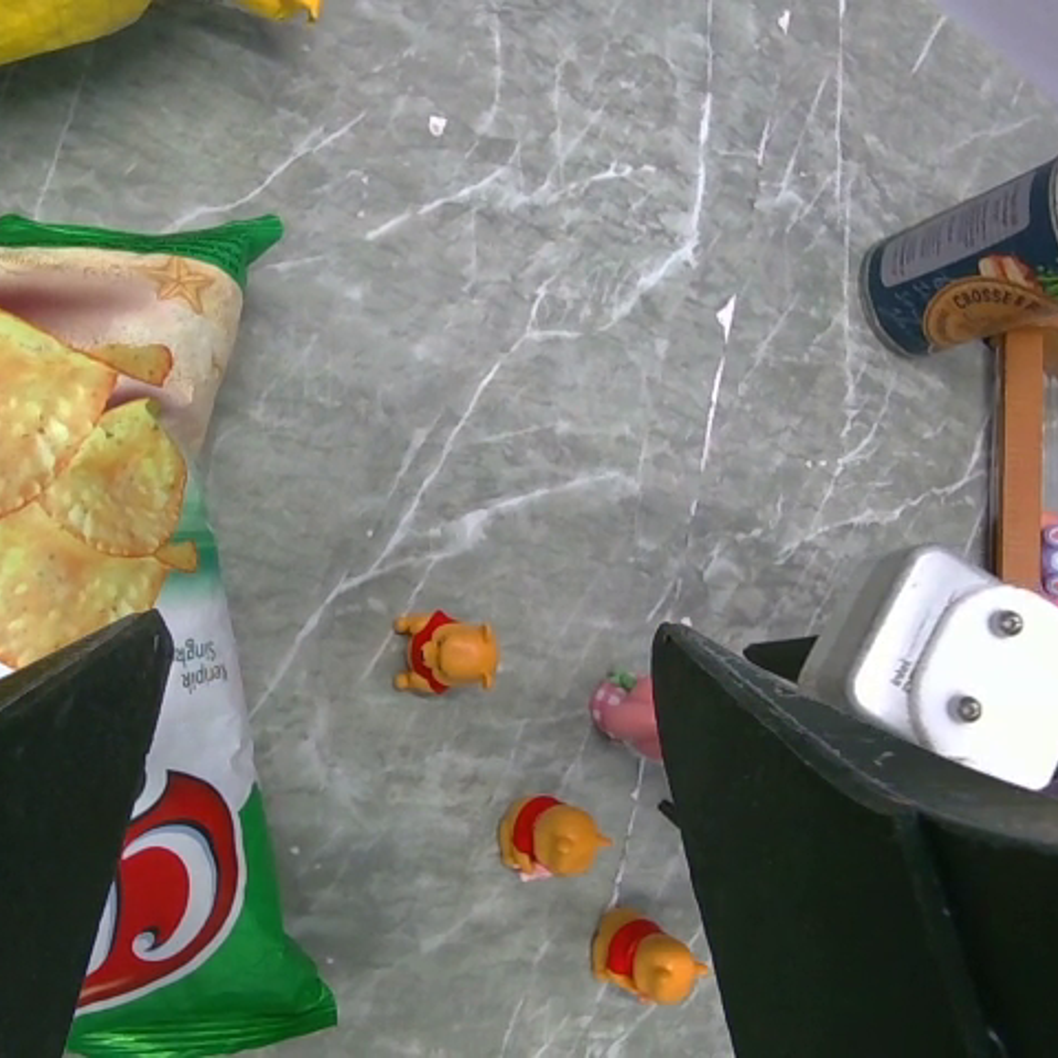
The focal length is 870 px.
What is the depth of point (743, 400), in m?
0.445
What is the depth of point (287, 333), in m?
0.347
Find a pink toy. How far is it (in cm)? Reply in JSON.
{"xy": [622, 704], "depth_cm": 35.9}
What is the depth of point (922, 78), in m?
0.539
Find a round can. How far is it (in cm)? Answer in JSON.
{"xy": [1043, 243], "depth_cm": 40.1}
